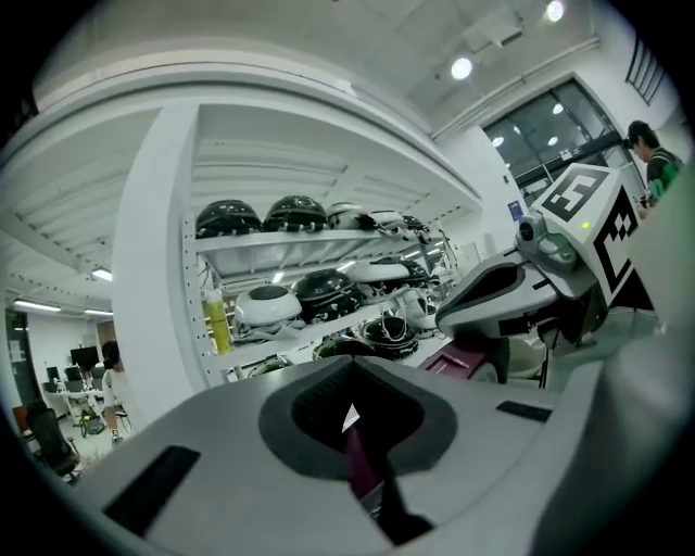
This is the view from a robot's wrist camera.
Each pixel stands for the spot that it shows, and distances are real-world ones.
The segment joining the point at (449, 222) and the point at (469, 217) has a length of 24 in.
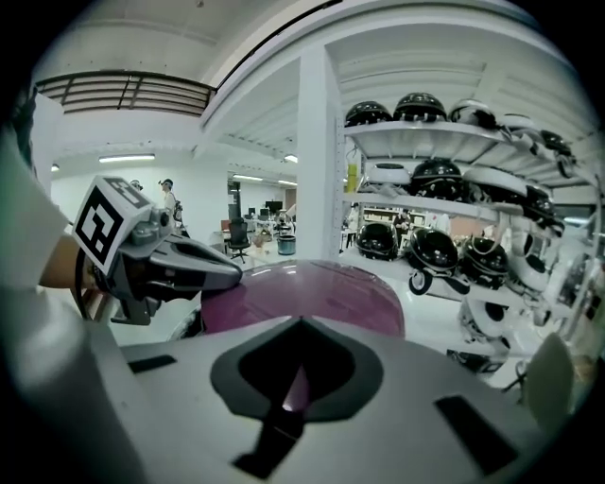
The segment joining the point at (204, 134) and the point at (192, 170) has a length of 59 in.
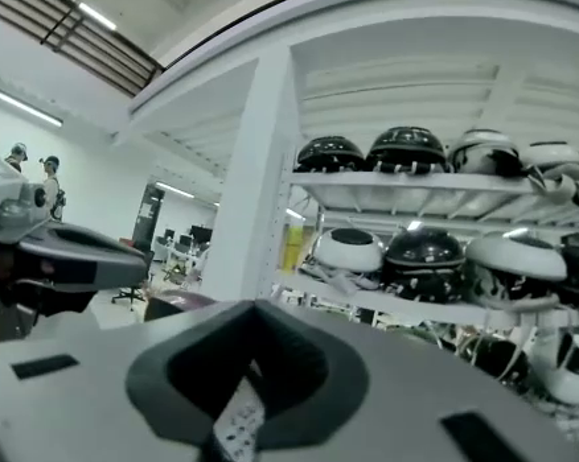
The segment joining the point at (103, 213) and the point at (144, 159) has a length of 56 in.
